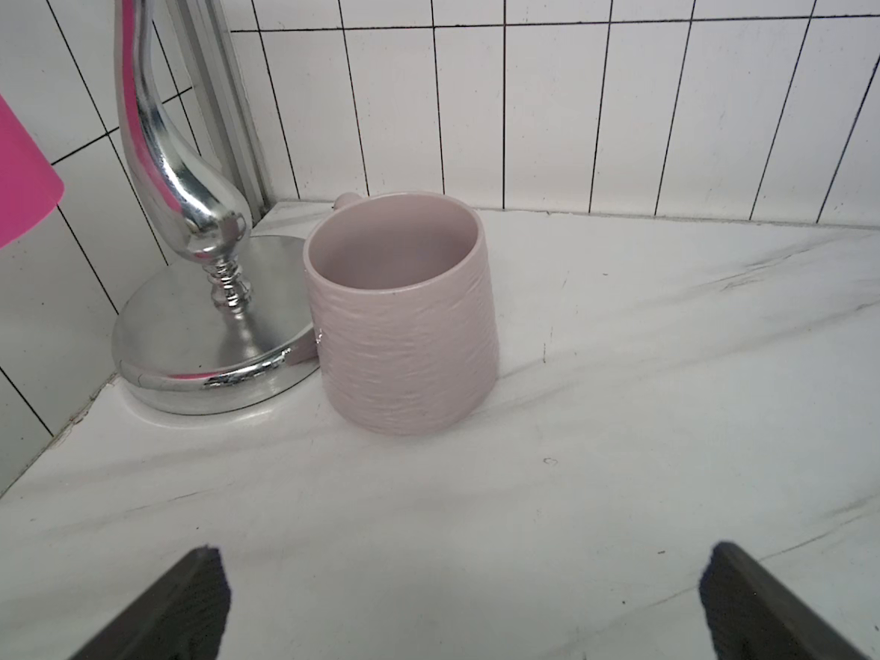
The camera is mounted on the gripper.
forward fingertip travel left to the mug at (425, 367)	5.1in
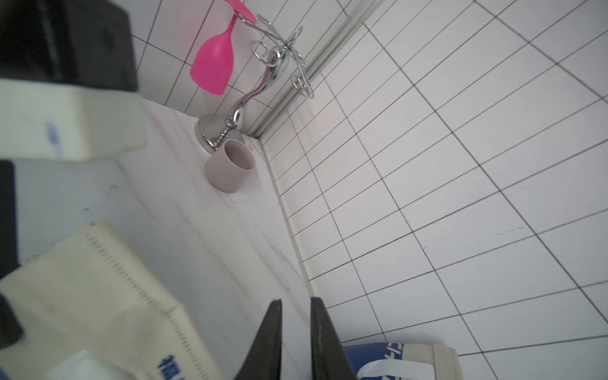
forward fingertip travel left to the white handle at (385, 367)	5.7in
